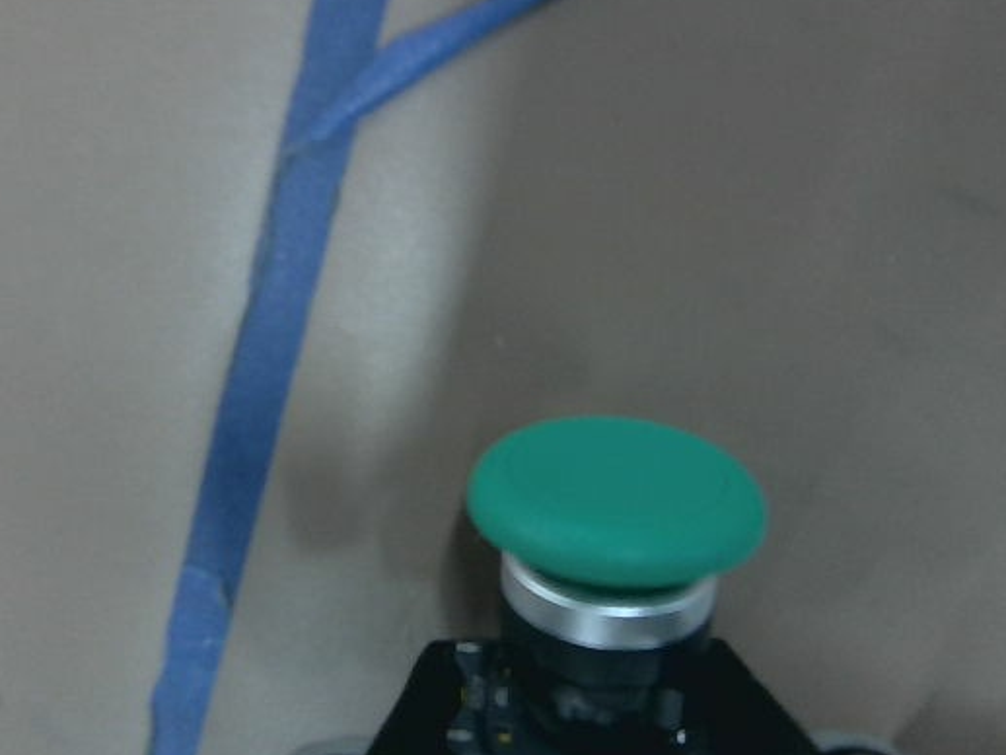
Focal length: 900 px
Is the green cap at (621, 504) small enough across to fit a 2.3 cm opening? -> Nope
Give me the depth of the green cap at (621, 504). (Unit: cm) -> 12.1 cm
